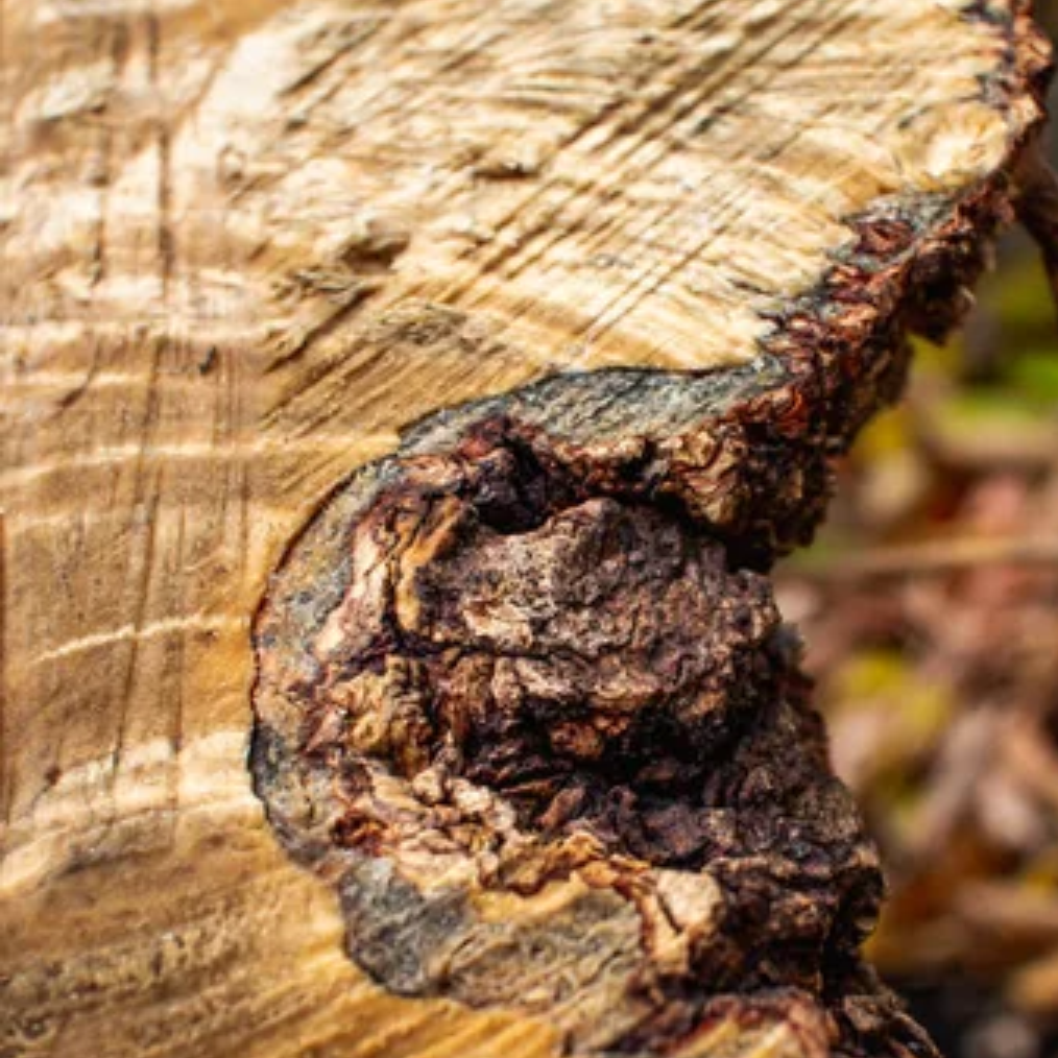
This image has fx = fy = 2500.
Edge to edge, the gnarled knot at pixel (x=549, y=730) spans eight centimetres.
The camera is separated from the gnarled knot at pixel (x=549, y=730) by thirty-one centimetres.
